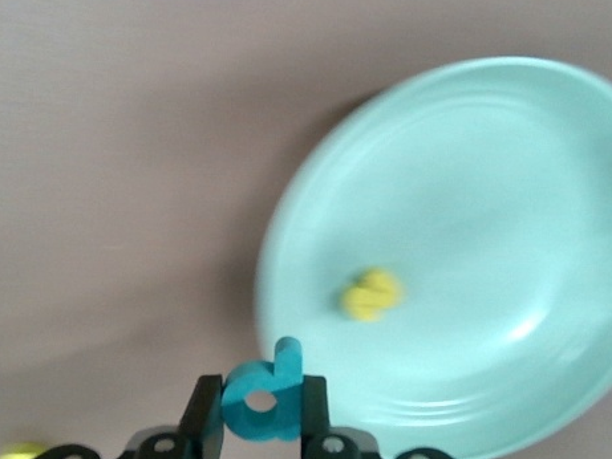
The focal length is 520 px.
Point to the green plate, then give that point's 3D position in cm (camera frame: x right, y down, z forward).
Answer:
[560,165], at (12.1, -3.1, 24.4)

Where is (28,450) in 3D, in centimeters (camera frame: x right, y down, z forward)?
(-13.0, 10.4, 23.8)

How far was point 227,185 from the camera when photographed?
22.1 cm

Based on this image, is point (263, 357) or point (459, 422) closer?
point (263, 357)

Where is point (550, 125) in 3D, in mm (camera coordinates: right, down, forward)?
(111, -47, 233)

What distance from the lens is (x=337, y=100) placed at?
219mm

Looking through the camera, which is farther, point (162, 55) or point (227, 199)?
point (227, 199)

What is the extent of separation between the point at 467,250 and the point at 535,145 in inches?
2.27

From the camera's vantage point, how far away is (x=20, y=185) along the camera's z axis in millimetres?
204

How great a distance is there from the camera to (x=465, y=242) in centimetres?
24.9

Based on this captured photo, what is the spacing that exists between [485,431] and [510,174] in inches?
5.37

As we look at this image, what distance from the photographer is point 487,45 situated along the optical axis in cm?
22.5

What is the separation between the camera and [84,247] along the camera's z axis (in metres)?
0.217

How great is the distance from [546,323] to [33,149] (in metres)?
0.259

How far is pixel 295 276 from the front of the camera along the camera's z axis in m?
0.228

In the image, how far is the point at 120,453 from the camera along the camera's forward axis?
25.3cm

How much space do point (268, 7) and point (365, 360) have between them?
0.557ft

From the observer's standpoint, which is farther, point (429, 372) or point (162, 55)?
point (429, 372)

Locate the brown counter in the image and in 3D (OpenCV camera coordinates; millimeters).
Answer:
[69,100], at (-93, -51, 198)
